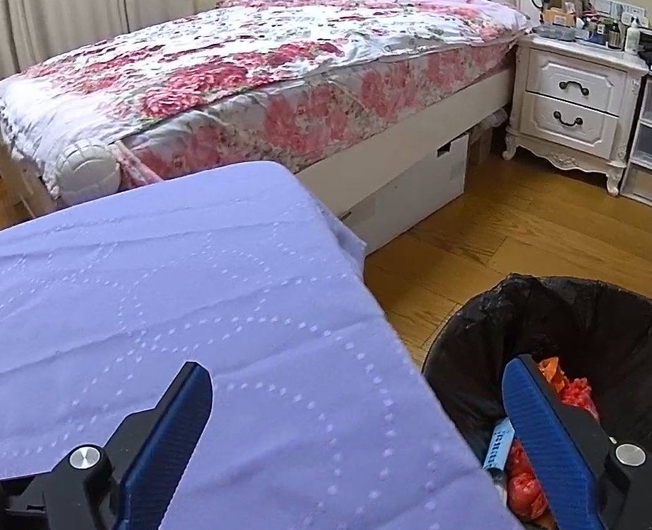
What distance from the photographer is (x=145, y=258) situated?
29.8cm

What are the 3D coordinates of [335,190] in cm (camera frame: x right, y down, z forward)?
(2.1, -17.1, 99.5)

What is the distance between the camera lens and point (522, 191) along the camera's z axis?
60.86 inches

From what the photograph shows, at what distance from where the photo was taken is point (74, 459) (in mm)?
70

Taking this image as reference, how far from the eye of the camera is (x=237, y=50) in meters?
0.878

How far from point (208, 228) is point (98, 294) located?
98 millimetres

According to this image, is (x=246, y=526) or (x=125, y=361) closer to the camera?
(x=246, y=526)

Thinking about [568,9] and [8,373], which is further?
[568,9]

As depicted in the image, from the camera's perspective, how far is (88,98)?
2.138ft

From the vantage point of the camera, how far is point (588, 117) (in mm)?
1396

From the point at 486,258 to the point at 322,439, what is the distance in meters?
1.190

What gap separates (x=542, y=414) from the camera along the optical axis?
3.26 inches

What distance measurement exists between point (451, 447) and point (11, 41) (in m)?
2.983

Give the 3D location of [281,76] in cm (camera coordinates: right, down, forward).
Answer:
(-8.7, -35.2, 76.1)

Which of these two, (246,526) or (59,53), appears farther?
(59,53)

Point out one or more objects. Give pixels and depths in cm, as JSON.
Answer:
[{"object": "blue tube", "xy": [496, 448], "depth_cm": 31.7}, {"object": "purple cloth", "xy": [65, 344], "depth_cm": 23.6}]

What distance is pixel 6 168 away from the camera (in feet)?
5.243

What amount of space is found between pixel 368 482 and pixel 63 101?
0.844 meters
